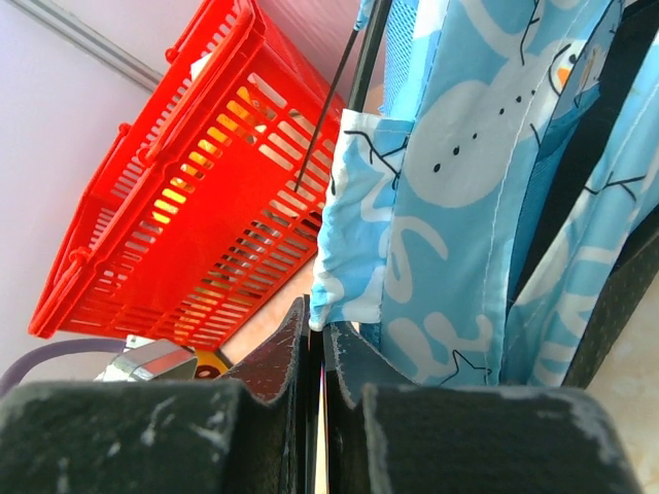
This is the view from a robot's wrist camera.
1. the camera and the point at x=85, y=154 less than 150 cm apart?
yes
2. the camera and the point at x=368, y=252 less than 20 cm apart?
yes
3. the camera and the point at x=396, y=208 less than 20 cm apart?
yes
